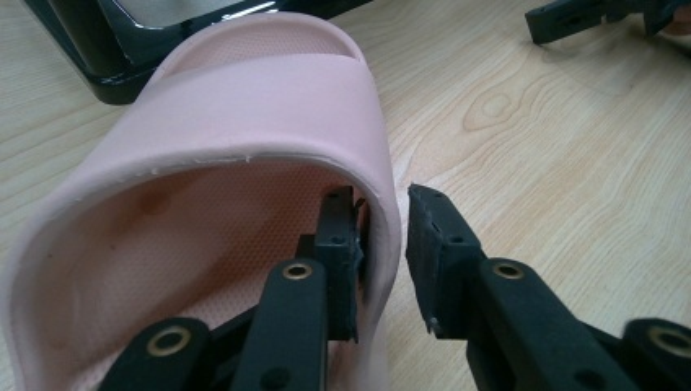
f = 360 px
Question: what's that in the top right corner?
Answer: part of a black mechanical device

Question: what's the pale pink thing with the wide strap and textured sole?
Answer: It's a slide-style slipper.

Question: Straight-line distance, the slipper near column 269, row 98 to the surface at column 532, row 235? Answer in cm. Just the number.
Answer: 14.1

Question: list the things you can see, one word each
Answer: slipper, gripper, table

